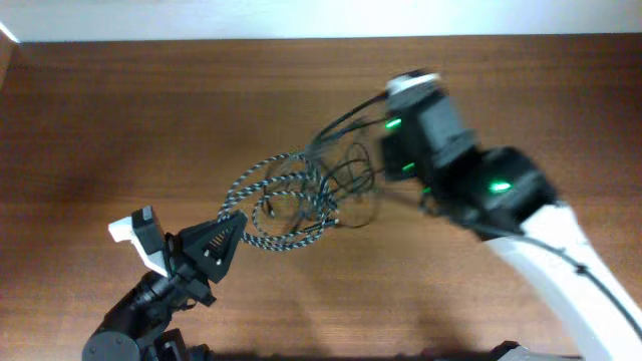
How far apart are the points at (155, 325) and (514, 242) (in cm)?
41.4
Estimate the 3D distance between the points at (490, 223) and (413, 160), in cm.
14.4
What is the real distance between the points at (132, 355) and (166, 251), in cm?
12.8
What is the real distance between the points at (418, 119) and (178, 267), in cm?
30.6
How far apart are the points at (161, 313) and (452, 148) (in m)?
0.382
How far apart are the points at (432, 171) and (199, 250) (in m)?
0.282
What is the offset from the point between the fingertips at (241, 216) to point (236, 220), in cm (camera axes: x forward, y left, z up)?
-0.6, 0.5, -0.4
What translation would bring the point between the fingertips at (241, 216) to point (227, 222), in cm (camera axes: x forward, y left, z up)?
-1.2, 1.5, -0.6
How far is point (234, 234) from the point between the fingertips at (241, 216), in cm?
2.4
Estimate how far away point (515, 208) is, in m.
0.398
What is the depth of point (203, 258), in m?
0.553
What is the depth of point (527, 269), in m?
0.411
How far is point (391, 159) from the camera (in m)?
0.574
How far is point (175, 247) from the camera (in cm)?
54.5
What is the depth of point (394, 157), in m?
0.573
